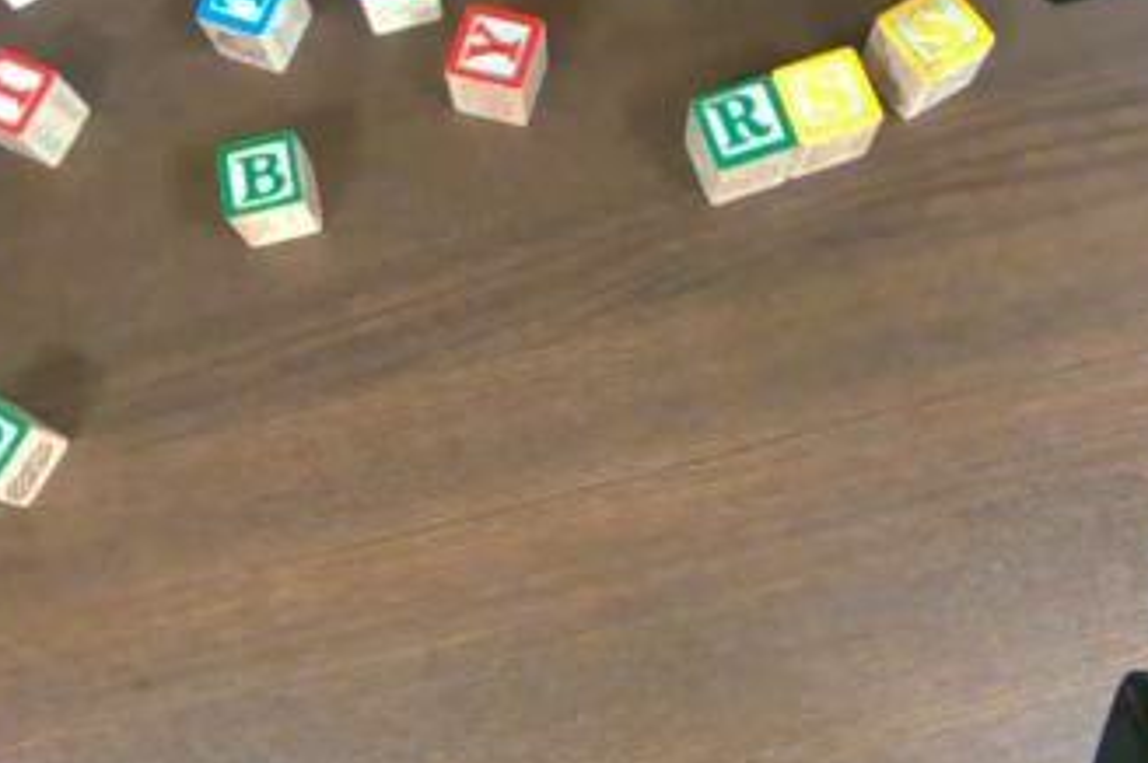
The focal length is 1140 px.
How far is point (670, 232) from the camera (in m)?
0.424
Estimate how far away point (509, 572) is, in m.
0.400
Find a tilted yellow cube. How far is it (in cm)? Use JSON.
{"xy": [936, 47], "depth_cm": 39.4}
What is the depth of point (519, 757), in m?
0.384
